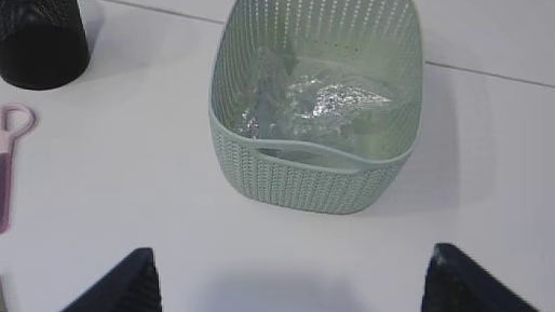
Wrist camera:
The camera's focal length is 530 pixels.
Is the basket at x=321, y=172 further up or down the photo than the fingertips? up
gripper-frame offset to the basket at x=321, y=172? right by 2.5 centimetres, then down by 8.9 centimetres, then forward by 21.9 centimetres
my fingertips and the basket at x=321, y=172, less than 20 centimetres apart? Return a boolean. false
